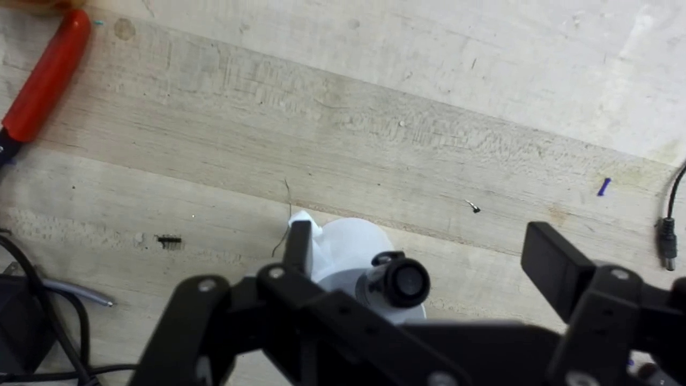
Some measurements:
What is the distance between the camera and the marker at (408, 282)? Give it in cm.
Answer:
Roughly 14.8cm.
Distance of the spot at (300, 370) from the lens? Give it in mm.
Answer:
Roughly 100mm.
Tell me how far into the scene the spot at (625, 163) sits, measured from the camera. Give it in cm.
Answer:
Roughly 27.7cm.
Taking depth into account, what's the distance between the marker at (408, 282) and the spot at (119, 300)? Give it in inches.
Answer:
Roughly 9.3in.
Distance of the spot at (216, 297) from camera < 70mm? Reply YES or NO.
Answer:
NO.
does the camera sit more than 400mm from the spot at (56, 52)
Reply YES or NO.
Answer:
NO.
